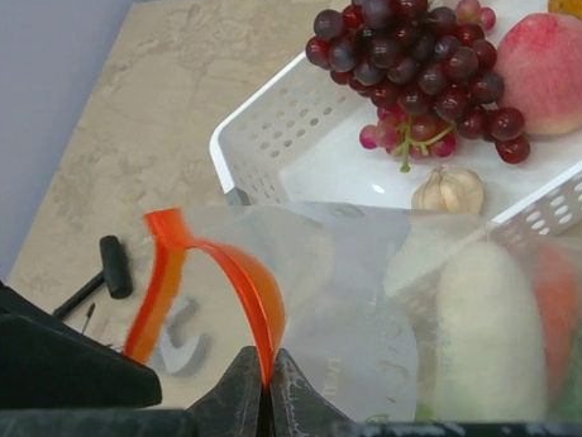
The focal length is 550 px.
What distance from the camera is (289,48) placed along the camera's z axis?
0.57 metres

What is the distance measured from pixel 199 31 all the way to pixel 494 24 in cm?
37.1

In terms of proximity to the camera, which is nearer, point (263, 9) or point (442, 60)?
point (442, 60)

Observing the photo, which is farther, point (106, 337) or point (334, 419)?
point (106, 337)

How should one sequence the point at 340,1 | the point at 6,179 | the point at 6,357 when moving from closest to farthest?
the point at 6,357 → the point at 340,1 → the point at 6,179

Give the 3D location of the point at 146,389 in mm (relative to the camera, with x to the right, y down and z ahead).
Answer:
(-59, 70, 222)

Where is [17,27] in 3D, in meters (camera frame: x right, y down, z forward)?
(-0.356, -0.248, 0.698)

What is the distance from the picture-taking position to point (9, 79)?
702mm

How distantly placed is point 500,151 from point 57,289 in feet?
1.71

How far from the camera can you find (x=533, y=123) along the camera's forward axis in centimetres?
34.9

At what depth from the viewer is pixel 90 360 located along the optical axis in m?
0.22

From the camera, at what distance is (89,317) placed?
0.58 m

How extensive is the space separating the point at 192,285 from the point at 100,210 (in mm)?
203

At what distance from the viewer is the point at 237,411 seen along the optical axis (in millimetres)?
91

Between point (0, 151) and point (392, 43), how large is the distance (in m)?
0.58

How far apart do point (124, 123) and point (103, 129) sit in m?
0.04

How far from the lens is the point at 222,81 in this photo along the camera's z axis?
60.9 centimetres

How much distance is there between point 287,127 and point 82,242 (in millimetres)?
326

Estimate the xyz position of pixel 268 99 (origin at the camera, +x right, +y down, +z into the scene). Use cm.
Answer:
(-1.8, -9.6, 44.2)

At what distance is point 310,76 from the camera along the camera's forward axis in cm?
43.8

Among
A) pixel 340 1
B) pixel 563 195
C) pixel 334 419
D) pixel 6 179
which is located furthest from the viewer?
pixel 6 179

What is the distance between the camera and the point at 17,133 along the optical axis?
28.51 inches

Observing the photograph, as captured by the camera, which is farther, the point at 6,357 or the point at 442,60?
the point at 442,60
